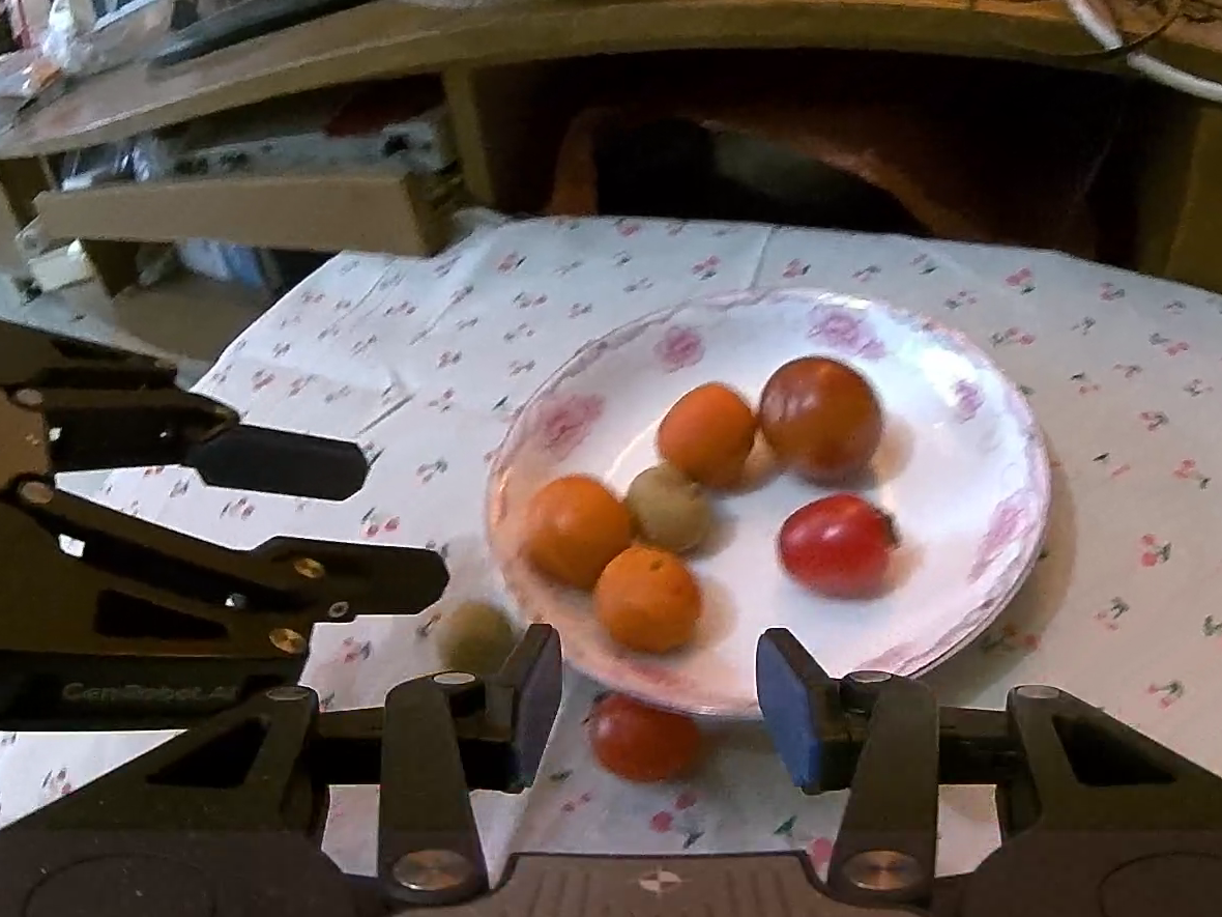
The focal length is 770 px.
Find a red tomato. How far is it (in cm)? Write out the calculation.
Position in the image: (839, 544)
Edges: (783, 526), (890, 561)
Size in the image = √((890 − 783)² + (561 − 526)²) = 113 px
Actual size ≈ 3.4 cm
Distance from the camera = focal length × actual size ÷ size in the image = 770 × 3.4 ÷ 113 = 23.2 cm
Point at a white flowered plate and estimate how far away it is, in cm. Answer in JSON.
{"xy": [959, 469], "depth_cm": 25.1}
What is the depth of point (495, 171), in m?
0.449
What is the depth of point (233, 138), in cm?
52.8
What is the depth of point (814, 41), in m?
0.320
